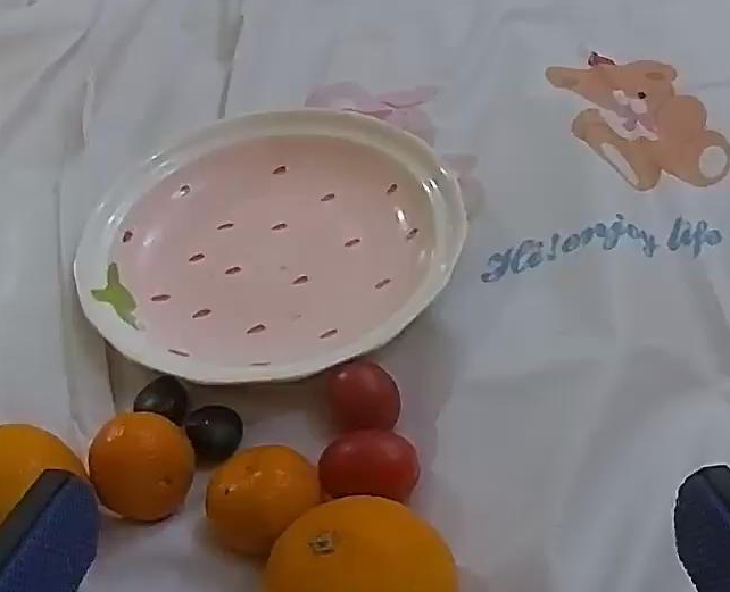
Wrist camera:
> Compared with point x=387, y=473, is point x=698, y=315 closer to the camera? Reply YES or NO.
NO.
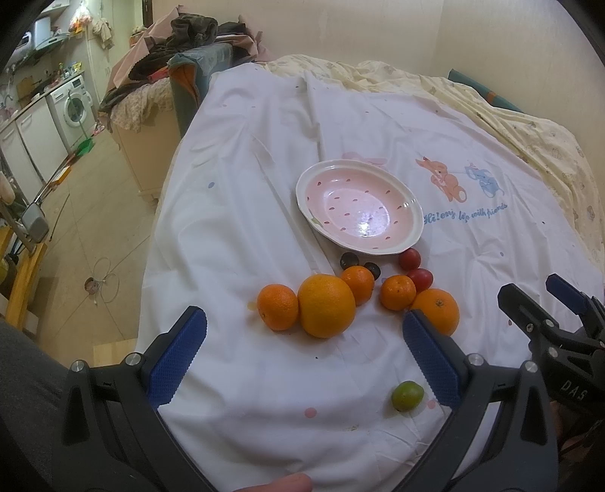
> Compared with point x=141, y=145, is point x=196, y=238 closer to the camera? Reply YES or NO.
YES.
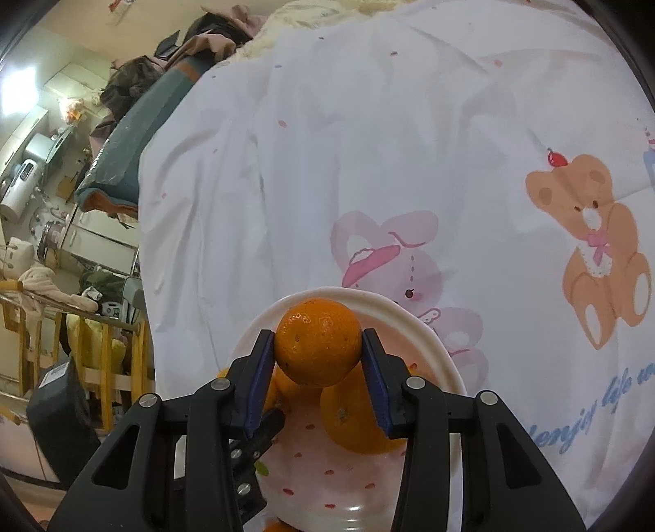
> Compared with point x=257, y=62, is point x=405, y=158 closer to the camera? Reply YES or NO.
YES.
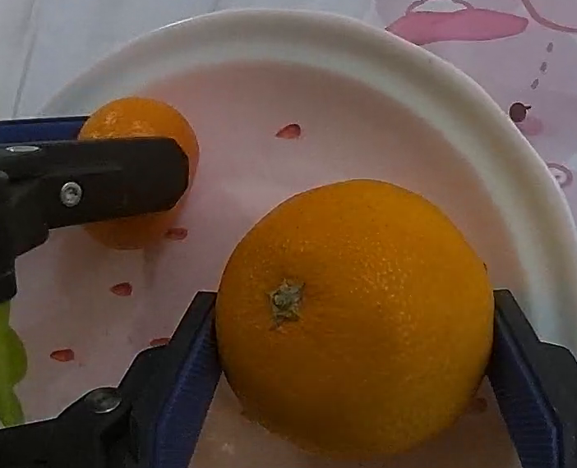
> Compared with point x=51, y=42, is point x=82, y=136 closer to the camera? Reply YES or NO.
YES.
